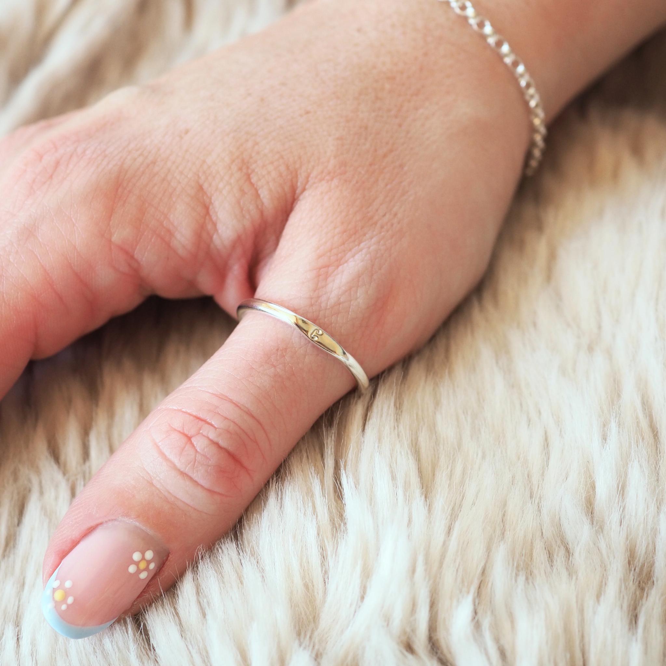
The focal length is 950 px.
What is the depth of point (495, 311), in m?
0.145
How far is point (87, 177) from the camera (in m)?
0.136
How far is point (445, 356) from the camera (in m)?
0.140
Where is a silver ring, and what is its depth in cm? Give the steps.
Pixel: (308, 333)
Endpoints: (247, 298), (369, 382)
Size in the image = √((369 - 247)² + (382 - 298)²) = 148 px
True size ≈ 2.0 cm
Depth = focal length · true size / size in the image = 950 · 2.0 / 148 = 12.8 cm
